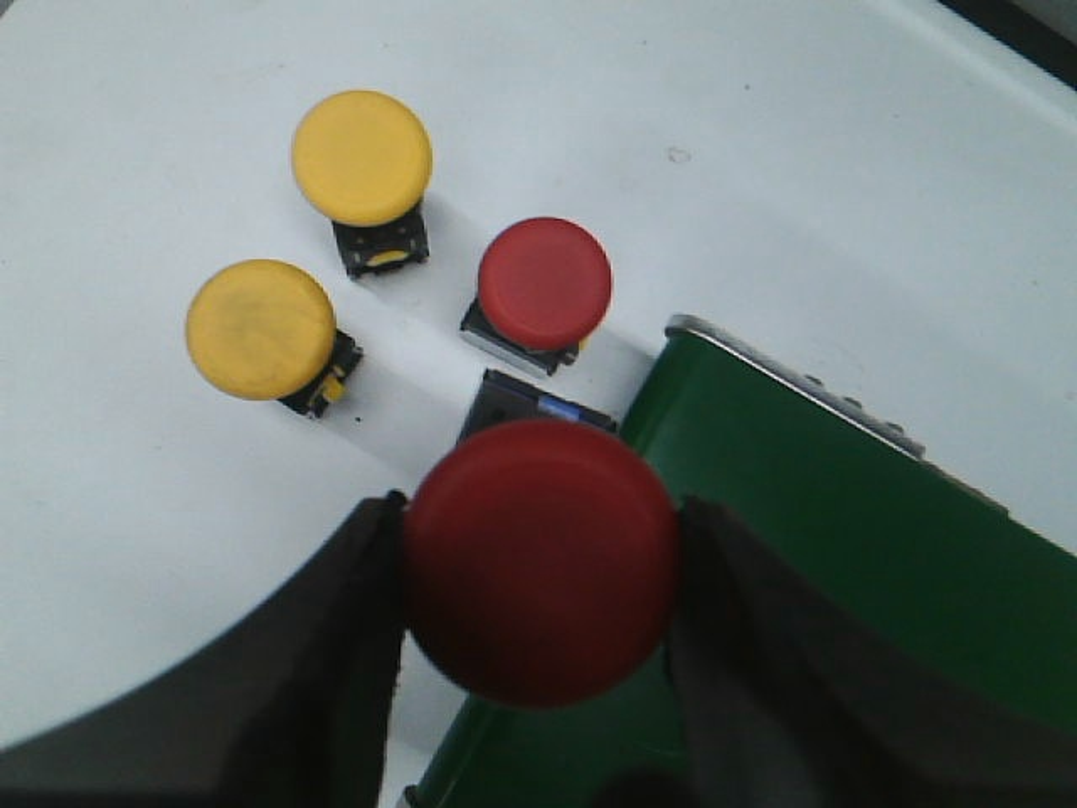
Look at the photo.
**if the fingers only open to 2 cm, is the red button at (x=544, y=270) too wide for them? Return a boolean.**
true

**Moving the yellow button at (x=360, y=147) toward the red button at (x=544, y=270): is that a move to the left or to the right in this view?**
right

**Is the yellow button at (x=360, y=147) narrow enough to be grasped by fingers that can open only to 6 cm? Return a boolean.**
true

